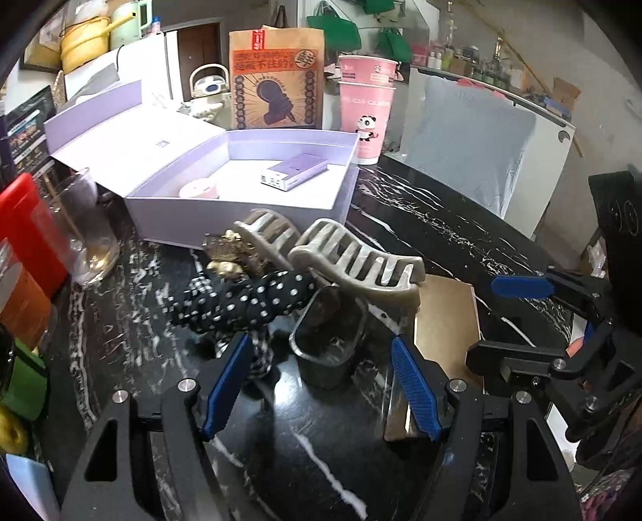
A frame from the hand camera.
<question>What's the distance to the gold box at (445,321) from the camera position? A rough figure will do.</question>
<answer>12 centimeters.</answer>
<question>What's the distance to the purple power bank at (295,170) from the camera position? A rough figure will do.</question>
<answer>30 centimeters.</answer>
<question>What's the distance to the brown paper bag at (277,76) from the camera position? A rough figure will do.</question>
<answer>30 centimeters.</answer>
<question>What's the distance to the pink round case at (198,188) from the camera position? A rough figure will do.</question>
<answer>26 centimeters.</answer>
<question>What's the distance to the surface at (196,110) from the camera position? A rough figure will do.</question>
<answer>42 centimeters.</answer>
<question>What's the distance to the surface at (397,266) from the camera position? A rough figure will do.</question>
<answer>14 centimeters.</answer>
